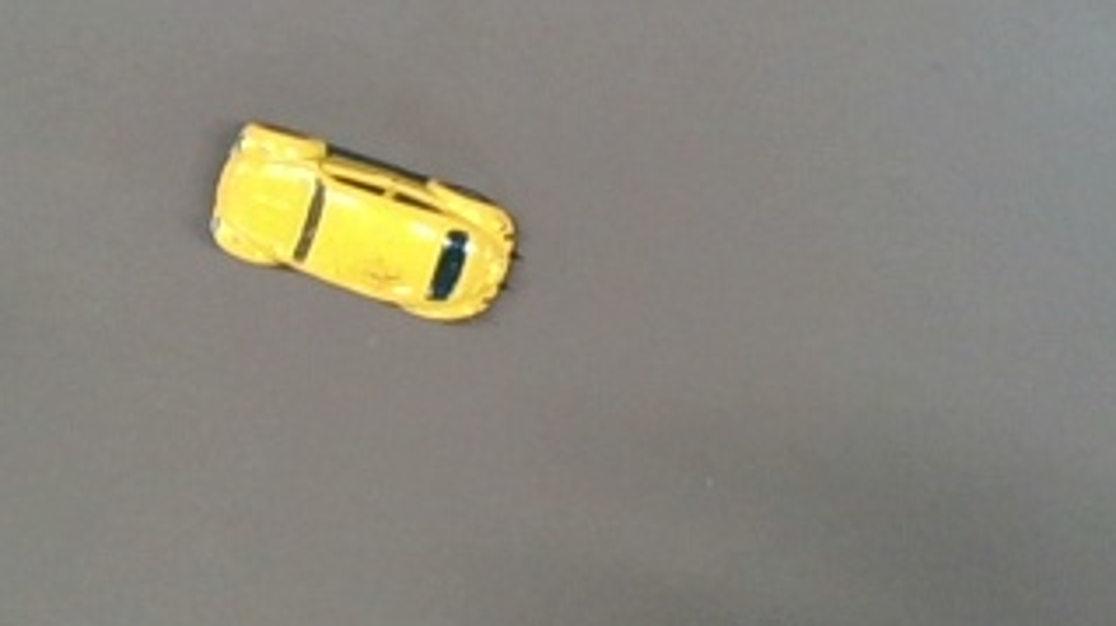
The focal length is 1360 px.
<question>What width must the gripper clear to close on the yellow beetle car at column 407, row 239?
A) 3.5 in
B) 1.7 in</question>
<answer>B</answer>
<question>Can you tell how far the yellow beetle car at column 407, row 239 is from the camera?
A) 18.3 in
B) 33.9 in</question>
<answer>A</answer>
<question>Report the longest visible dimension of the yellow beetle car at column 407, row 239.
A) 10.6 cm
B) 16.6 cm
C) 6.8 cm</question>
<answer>A</answer>
